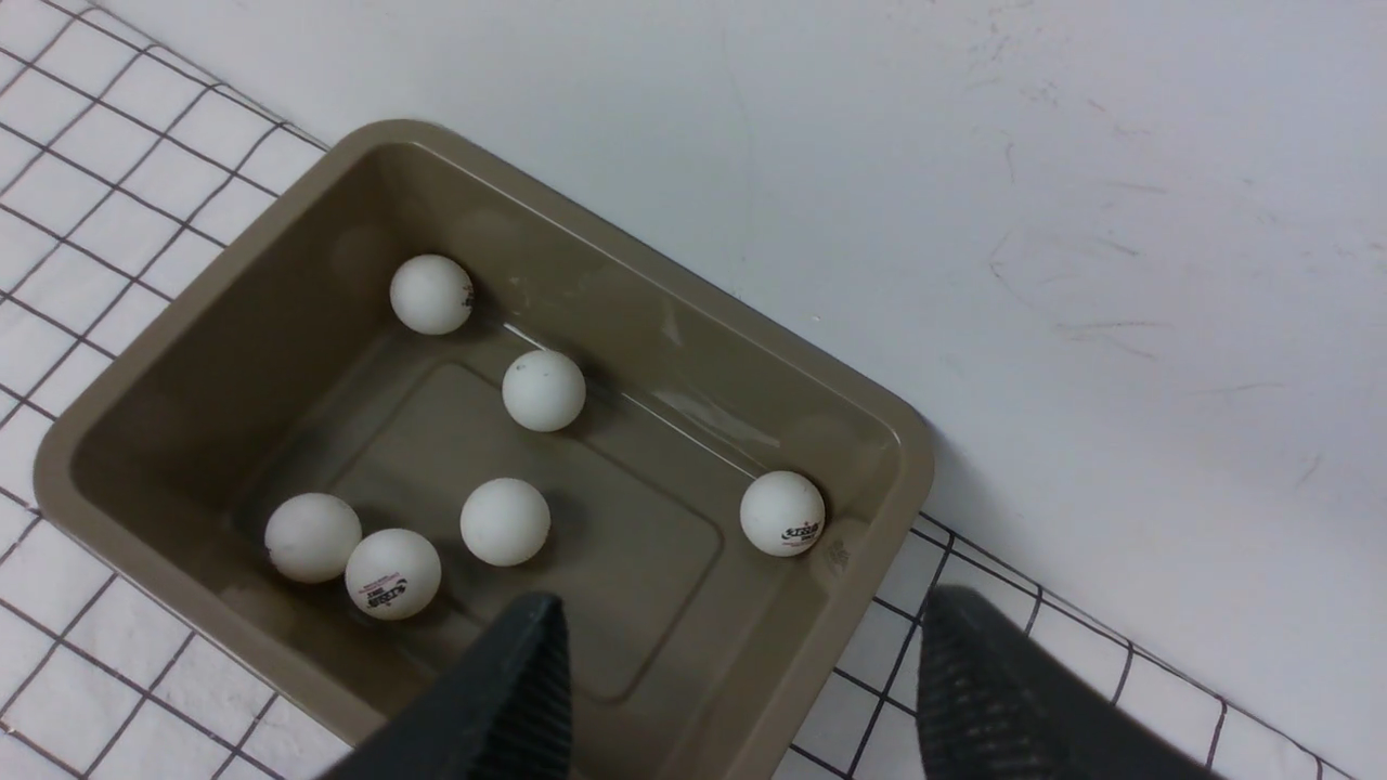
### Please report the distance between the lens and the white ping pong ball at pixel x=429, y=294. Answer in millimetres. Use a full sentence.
The camera is separated from the white ping pong ball at pixel x=429, y=294 by 485 mm.

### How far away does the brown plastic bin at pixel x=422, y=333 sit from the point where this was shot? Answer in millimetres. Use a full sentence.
By my estimate, the brown plastic bin at pixel x=422, y=333 is 502 mm from the camera.

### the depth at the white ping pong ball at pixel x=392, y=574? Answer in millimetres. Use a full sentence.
Looking through the camera, the white ping pong ball at pixel x=392, y=574 is about 423 mm away.

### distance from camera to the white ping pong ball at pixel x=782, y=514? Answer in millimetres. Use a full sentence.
By my estimate, the white ping pong ball at pixel x=782, y=514 is 452 mm from the camera.

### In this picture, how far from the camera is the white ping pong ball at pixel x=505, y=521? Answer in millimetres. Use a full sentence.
The depth of the white ping pong ball at pixel x=505, y=521 is 442 mm.

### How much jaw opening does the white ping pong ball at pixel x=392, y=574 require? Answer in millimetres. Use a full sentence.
A grasp on the white ping pong ball at pixel x=392, y=574 requires a jaw opening of about 39 mm.

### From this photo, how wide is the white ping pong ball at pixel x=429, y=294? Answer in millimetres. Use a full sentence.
The true width of the white ping pong ball at pixel x=429, y=294 is 40 mm.

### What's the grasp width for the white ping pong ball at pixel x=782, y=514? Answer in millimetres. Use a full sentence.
From the image, the width of the white ping pong ball at pixel x=782, y=514 is estimated at 40 mm.

